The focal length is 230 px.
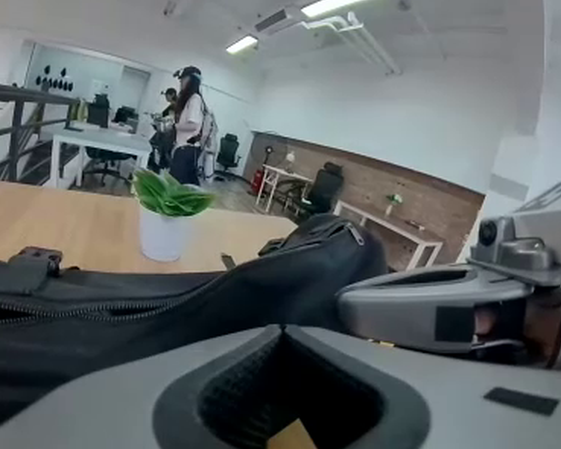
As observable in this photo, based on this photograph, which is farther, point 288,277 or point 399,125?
point 399,125

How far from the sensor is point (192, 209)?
1.244 feet

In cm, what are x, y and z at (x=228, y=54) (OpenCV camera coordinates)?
(-129.3, -427.9, 487.7)

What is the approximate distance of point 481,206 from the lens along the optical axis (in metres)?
2.13

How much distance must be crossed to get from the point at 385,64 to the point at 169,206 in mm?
3663

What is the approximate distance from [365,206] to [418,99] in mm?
1672

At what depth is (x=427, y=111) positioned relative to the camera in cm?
251.8

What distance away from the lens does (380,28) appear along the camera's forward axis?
244.4 cm

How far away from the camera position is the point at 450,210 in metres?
2.40

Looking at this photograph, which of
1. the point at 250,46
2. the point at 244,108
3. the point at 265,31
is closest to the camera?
the point at 265,31

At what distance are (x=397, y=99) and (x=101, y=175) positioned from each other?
4399mm

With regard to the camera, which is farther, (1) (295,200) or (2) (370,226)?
(1) (295,200)

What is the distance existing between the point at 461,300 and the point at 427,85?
3.58 meters

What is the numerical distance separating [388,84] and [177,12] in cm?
470.5

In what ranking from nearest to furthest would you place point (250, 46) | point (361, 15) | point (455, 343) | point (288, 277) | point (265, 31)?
1. point (455, 343)
2. point (288, 277)
3. point (361, 15)
4. point (265, 31)
5. point (250, 46)

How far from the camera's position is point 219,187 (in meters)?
4.55

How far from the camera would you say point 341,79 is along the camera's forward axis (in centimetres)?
356.0

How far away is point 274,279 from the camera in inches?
6.68

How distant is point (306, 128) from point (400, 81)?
190.0cm

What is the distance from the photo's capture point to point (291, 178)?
4.01m

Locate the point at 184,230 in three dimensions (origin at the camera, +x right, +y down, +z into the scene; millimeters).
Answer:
(-166, 11, 380)

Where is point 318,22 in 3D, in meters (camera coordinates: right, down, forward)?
(0.483, -2.525, 2.279)

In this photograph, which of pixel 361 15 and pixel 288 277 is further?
pixel 361 15
